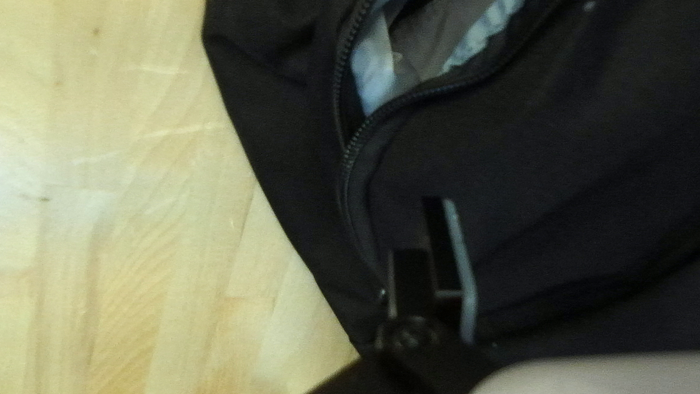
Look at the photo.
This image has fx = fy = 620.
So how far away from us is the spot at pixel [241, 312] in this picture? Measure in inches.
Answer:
Estimated at 12.7 inches.
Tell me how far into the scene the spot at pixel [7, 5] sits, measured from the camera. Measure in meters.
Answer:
About 0.213 meters.
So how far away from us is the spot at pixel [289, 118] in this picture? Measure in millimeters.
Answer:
It's 252 millimeters away.
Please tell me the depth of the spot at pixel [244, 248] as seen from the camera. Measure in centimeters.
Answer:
Maybe 30.2 centimeters.
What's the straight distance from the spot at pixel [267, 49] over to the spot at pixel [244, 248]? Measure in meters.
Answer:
Close to 0.114 meters.
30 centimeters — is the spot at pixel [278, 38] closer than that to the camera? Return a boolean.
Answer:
true
